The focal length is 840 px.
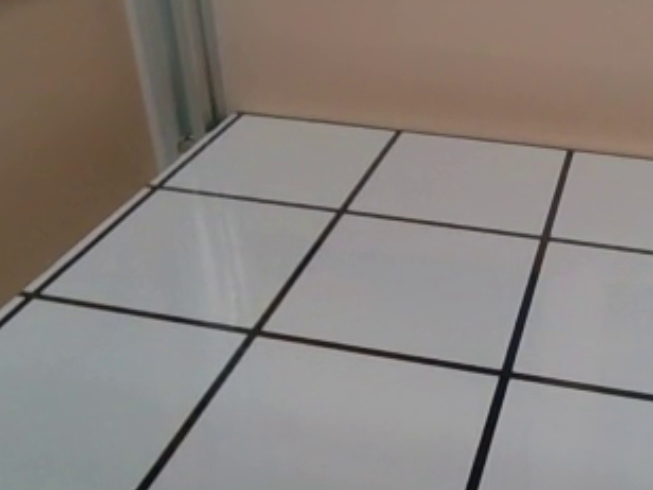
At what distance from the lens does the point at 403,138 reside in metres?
0.489

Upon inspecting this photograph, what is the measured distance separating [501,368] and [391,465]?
6.3 centimetres

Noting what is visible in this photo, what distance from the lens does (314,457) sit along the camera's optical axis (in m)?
0.278

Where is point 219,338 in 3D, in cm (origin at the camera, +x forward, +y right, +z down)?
(33.8, -4.1, 3.7)

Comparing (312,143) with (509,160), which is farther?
(312,143)

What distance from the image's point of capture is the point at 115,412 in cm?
30.6

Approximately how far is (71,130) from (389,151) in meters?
0.166

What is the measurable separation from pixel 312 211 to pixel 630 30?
0.653 feet

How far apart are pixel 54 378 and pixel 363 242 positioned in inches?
5.68

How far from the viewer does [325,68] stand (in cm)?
52.1

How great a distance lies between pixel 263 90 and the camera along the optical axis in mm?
543

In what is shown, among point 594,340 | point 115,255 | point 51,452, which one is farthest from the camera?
point 115,255

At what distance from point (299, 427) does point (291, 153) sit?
221mm

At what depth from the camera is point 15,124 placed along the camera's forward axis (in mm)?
425

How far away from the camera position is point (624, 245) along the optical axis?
1.229ft

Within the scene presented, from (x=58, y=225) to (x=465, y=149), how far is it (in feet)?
0.712

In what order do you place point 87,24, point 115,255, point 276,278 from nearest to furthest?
point 276,278, point 115,255, point 87,24

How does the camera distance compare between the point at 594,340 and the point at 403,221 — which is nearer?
the point at 594,340

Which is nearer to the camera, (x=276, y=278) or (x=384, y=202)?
(x=276, y=278)

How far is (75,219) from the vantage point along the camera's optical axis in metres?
0.458

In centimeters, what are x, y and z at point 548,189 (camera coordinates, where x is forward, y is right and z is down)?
(42.5, 11.5, -2.9)

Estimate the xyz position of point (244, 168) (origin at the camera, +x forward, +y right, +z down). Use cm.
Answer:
(46.8, -4.2, -4.1)

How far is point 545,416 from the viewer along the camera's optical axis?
0.283m
